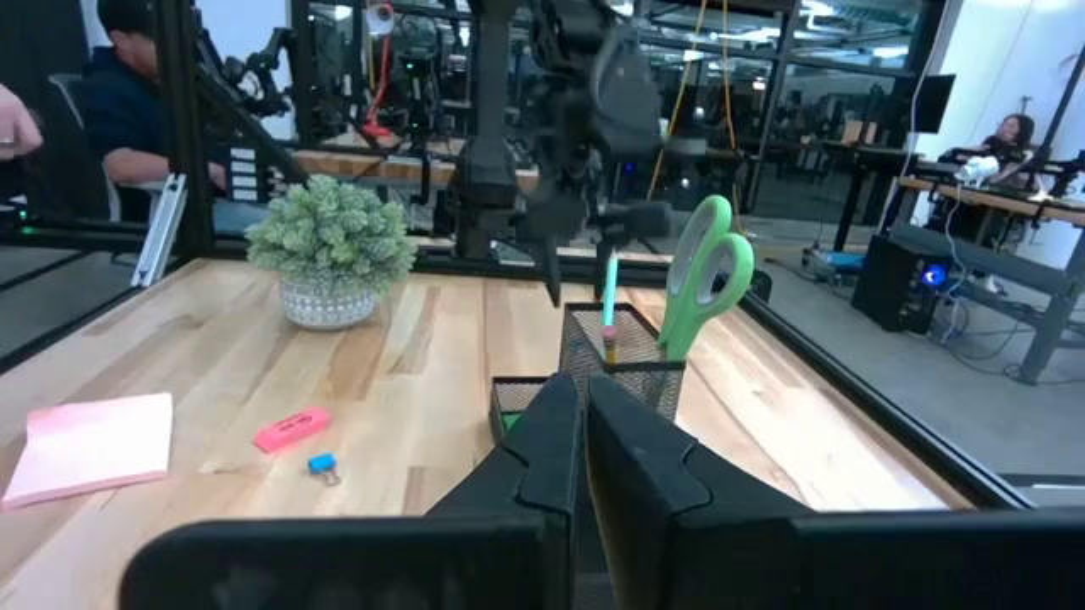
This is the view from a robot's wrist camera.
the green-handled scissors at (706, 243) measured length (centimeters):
9.0
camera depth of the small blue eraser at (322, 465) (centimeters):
35.5
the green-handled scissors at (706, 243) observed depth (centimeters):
31.5
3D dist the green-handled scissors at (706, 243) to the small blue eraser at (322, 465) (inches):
10.9
